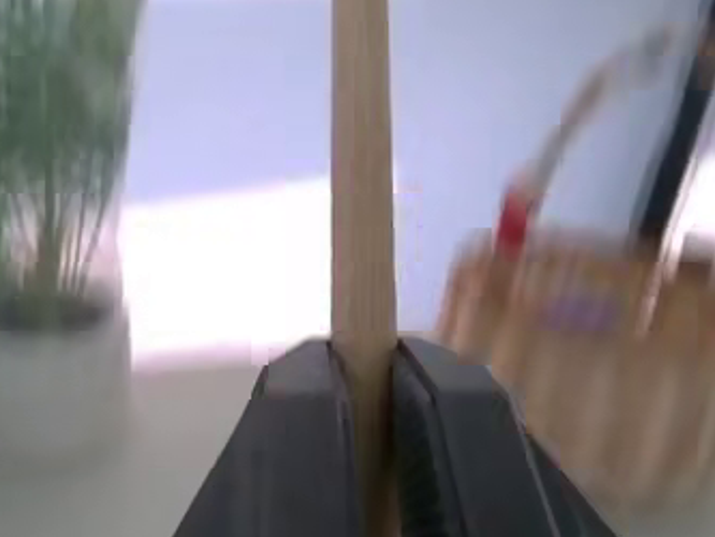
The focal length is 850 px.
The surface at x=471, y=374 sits 0.08 metres from the camera.
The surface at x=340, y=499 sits 0.07 metres from the camera.
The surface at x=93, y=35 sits 0.42 metres from the camera.
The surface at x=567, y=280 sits 0.62 metres from the camera.
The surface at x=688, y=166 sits 1.00 metres from the camera.
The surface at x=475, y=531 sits 0.06 metres from the camera.
